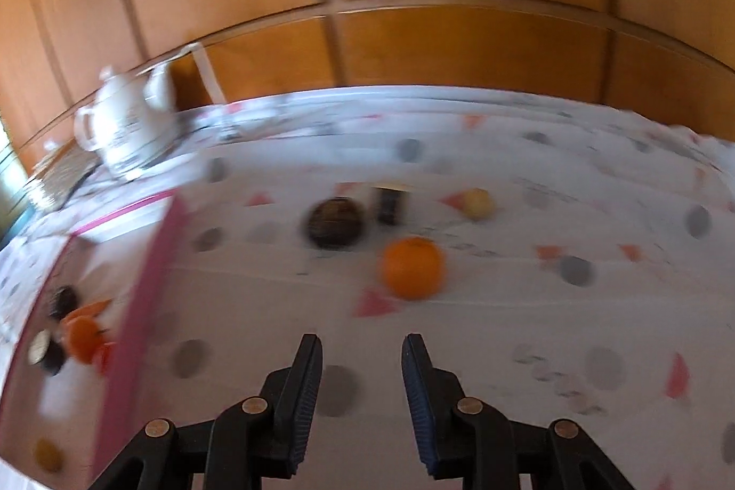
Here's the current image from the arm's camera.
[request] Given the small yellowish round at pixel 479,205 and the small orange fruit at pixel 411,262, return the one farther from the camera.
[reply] small yellowish round
